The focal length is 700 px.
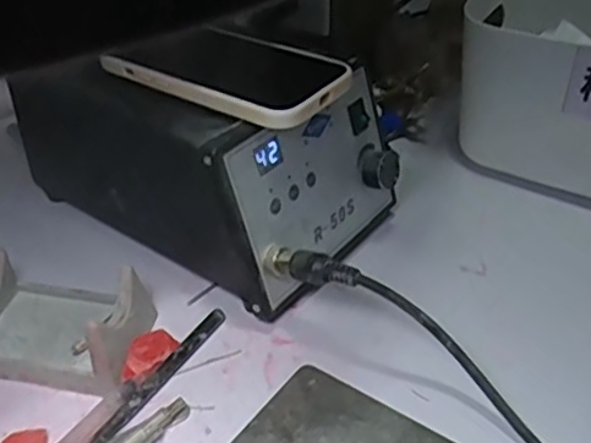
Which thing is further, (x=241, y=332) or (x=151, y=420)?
(x=241, y=332)

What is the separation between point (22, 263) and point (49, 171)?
70mm

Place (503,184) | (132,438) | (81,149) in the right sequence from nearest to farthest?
(132,438) < (81,149) < (503,184)

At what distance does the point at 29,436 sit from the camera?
343 millimetres

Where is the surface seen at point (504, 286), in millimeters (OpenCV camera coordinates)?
(130, 41, 439)

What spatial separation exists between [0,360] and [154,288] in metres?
0.099

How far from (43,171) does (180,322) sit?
16.8 cm

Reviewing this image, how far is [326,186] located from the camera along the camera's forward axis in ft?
1.403

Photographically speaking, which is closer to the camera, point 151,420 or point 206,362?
point 151,420

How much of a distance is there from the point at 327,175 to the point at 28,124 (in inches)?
8.19

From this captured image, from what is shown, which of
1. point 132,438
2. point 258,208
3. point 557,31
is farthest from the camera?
point 557,31

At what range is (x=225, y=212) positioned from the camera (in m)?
0.376

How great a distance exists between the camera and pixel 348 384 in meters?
0.378

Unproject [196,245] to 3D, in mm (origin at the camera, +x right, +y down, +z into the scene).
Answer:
(-59, 14, 415)

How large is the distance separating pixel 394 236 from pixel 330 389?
5.40 inches

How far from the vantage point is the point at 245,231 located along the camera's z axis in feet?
1.238

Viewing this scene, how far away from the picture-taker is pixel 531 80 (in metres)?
0.472

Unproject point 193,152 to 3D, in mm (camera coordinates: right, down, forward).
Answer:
(-53, -36, 366)

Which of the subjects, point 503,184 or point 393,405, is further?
point 503,184

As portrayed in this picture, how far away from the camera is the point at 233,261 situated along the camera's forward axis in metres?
0.397

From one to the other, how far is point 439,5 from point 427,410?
1.441 feet

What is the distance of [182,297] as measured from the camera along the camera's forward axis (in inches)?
16.87

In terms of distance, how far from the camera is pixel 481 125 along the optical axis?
1.693ft
